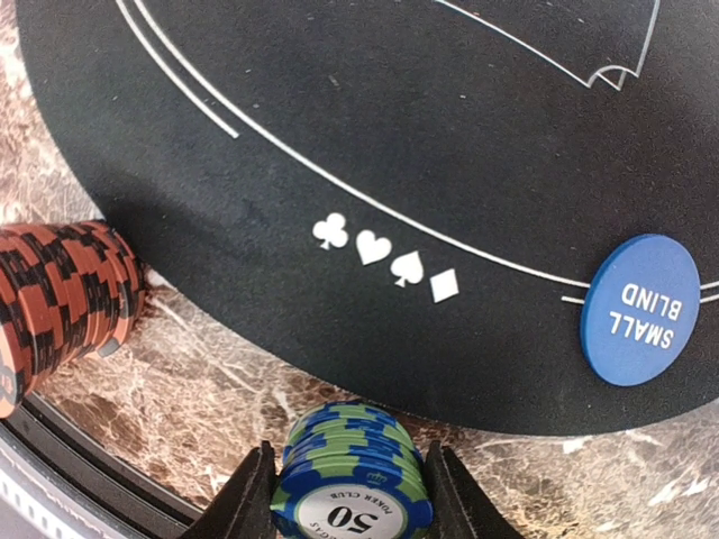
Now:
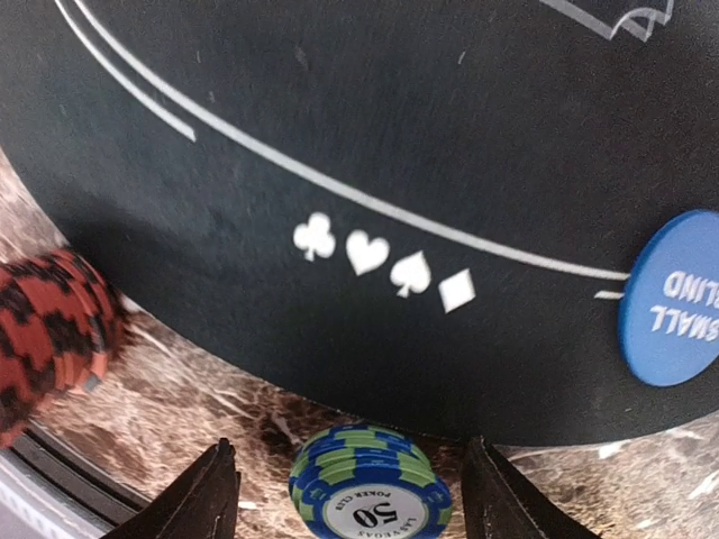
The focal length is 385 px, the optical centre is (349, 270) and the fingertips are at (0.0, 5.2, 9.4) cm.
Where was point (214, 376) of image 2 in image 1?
[224, 350]
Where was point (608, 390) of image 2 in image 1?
[571, 385]
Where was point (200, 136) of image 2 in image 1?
[242, 137]
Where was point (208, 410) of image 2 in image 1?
[214, 382]
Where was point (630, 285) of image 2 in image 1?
[591, 293]
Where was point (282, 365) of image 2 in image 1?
[290, 341]
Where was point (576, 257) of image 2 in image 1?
[545, 266]
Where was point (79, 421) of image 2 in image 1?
[81, 391]
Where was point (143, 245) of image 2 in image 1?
[177, 225]
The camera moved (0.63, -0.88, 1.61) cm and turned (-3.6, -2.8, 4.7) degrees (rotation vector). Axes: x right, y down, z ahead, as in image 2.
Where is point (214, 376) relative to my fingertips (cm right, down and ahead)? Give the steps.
Same point in image 1: (224, 350)
Lens distortion: small
Without the rotation = (224, 350) rotated by (3.6, 2.8, -4.7) degrees = (252, 333)
Parallax in y = 333 - 376 = -43 px
Pixels from centre = 333 - 270 = 63 px
Depth = (focal length * move down - pixels from centre * move ahead) / parallax = (385 * (-0.88) - 63 * 1.61) / (-43) = (-338.8 - 101.43) / (-43) = -440.23 / (-43) = 10.2 cm
Right of the camera: about -3.8 cm
Down from the camera: about 3.0 cm
From the fingertips = (right, down, depth) - fingertips = (-3.8, 3.0, 10.2) - (0.0, 5.2, 9.4) = (-3.8, -2.2, 0.8) cm
Between the fingers? no
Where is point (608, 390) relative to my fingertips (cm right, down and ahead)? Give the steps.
Same point in image 1: (571, 385)
Lens distortion: too large to triangulate
Depth: about 8.4 cm
Right of the camera: about 7.0 cm
Down from the camera: about 3.2 cm
From the fingertips = (right, down, depth) - fingertips = (7.0, 3.2, 8.4) - (0.0, 5.2, 9.4) = (7.0, -2.0, -1.0) cm
Between the fingers? no
